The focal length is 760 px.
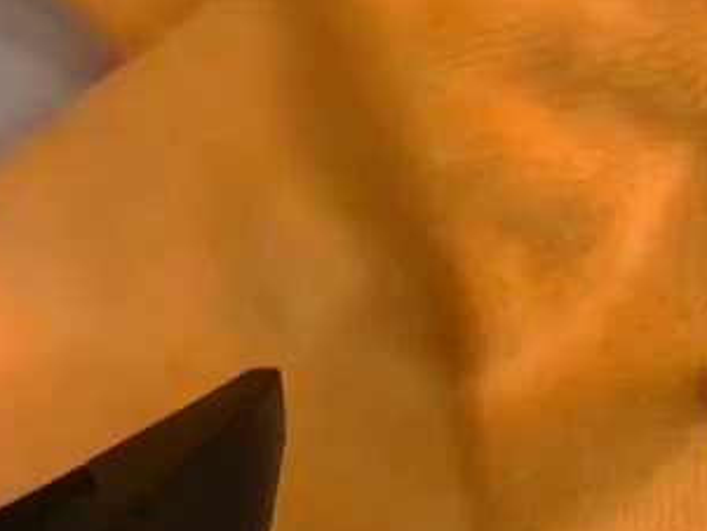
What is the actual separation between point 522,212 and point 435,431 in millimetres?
46

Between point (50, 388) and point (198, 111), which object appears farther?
point (50, 388)

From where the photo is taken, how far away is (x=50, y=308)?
150mm

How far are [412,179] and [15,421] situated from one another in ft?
0.318

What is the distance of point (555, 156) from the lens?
0.113 m

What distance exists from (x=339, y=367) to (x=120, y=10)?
6.9 centimetres

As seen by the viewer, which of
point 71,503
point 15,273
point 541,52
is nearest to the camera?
point 71,503

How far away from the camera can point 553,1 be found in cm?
10.2

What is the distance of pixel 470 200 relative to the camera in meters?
0.117

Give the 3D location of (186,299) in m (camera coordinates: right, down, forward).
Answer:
(-0.030, 0.006, 0.145)

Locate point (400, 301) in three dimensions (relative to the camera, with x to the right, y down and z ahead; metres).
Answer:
(0.009, 0.006, 0.134)

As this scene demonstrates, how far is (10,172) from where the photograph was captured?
0.138 meters

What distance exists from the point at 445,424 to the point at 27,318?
8.1 centimetres

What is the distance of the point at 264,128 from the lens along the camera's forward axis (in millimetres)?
127

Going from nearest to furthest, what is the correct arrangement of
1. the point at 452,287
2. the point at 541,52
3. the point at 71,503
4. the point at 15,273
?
the point at 71,503, the point at 541,52, the point at 452,287, the point at 15,273

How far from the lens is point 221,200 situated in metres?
0.135

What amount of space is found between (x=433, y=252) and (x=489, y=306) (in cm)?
1.3

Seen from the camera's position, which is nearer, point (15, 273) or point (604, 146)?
point (604, 146)

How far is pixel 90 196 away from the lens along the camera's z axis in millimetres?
139

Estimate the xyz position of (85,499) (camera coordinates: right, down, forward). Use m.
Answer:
(-0.023, 0.021, 0.070)

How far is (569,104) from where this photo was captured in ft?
0.359

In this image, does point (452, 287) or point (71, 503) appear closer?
point (71, 503)

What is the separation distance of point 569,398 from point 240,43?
79 mm
